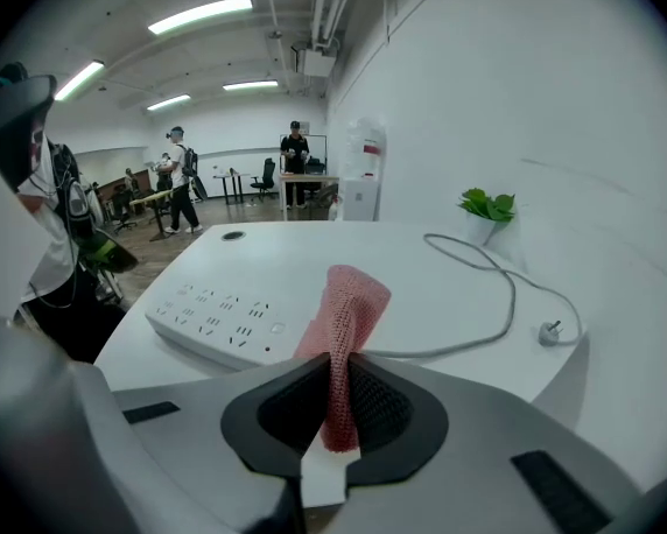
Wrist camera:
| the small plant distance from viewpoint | 0.38m |
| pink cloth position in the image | [350, 306] |
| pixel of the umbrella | no umbrella in view |
